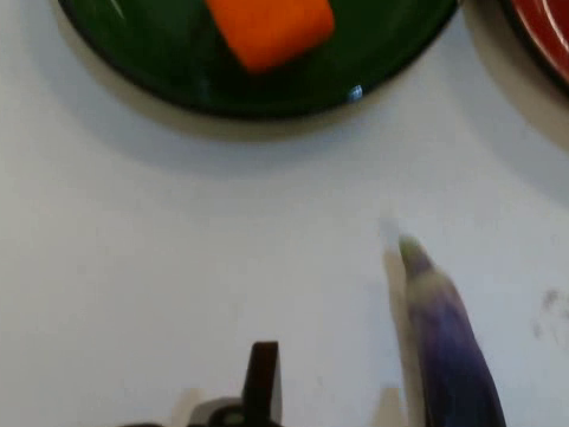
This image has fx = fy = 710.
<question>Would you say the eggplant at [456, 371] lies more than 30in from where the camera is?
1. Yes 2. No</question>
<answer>2</answer>
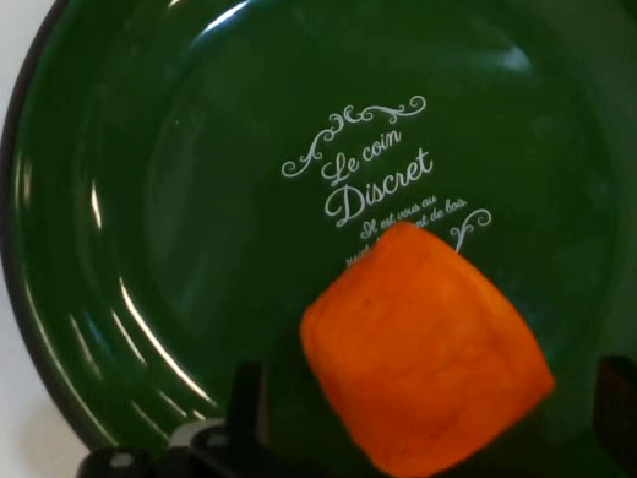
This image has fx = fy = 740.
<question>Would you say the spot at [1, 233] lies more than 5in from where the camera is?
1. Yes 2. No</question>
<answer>1</answer>
